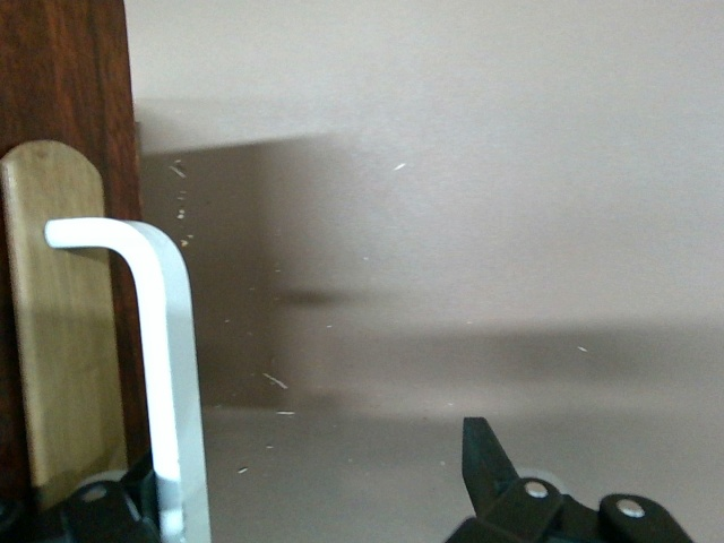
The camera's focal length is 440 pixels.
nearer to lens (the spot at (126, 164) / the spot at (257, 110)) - The spot at (126, 164)
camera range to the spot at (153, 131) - 27.7 centimetres
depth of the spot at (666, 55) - 22.4 centimetres
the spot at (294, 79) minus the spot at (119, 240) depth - 14.8 centimetres
